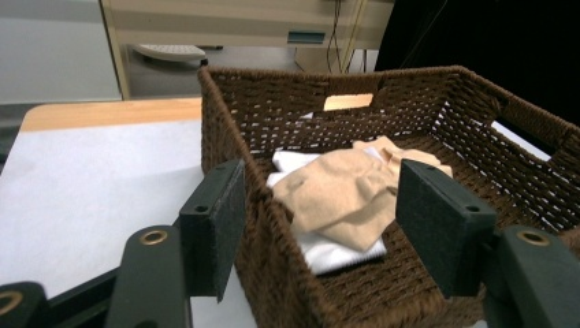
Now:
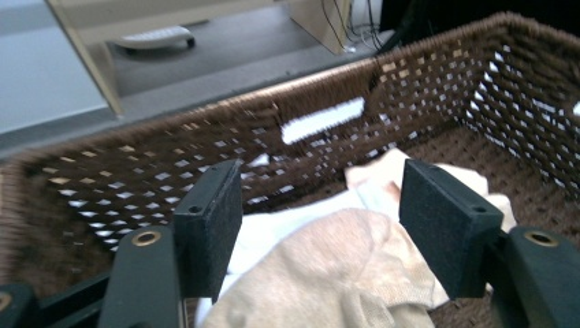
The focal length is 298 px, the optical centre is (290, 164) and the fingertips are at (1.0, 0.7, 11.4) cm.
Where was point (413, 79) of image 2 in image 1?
[402, 91]
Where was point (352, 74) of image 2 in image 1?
[370, 75]
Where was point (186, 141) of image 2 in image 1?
[278, 87]
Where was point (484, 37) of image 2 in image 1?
[446, 77]
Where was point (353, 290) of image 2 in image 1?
[363, 176]
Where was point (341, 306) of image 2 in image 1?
[356, 183]
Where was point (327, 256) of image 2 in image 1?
[348, 163]
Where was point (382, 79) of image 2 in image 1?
[385, 85]
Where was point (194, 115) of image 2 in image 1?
[287, 72]
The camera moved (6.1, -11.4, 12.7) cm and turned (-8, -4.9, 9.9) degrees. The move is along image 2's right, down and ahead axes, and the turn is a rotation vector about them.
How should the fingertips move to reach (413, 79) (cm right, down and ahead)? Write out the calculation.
Same point in image 1: (402, 91)
Lens distortion: small
Corrected for the turn = (402, 91) rotated by (8, 4.9, -9.9) degrees = (419, 19)
Shift in y = 19 - 79 = -60 px
Pixels from centre = 19 - 164 = -145 px
Depth = (focal length * move down - pixels from centre * move ahead) / shift = (298 * (-11.4) - (-145) * 12.7) / (-60) = (-3397.2 - (-1841.5)) / (-60) = -1555.7 / (-60) = 25.9 cm
Right of the camera = (x - centre x) * depth / focal length = (413 - 290) * 25.9 / 298 = 10.7 cm
Down from the camera = (y - centre y) * depth / focal length = (79 - 164) * 25.9 / 298 = -7.4 cm
Offset = (right, down, depth) - fingertips = (10.7, -7.4, 25.9) - (1.0, 0.7, 11.4) = (9.7, -8.1, 14.5) cm
Would closing now pinch that exact spot? no
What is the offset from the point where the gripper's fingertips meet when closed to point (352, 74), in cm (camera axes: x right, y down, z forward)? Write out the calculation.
Same point in image 1: (370, 75)
Lens distortion: small
Corrected for the turn = (370, 75) rotated by (8, 4.9, -9.9) degrees = (382, 8)
Shift in y = 8 - 74 = -66 px
Pixels from centre = 8 - 164 = -156 px
Depth = (focal length * move down - pixels from centre * move ahead) / shift = (298 * (-11.4) - (-156) * 12.7) / (-66) = (-3397.2 - (-1981.2)) / (-66) = -1416 / (-66) = 21.5 cm
Right of the camera = (x - centre x) * depth / focal length = (352 - 290) * 21.5 / 298 = 4.5 cm
Down from the camera = (y - centre y) * depth / focal length = (74 - 164) * 21.5 / 298 = -6.5 cm
Offset = (right, down, depth) - fingertips = (4.5, -6.5, 21.5) - (1.0, 0.7, 11.4) = (3.5, -7.2, 10.1) cm
Would closing now pinch that exact spot? no
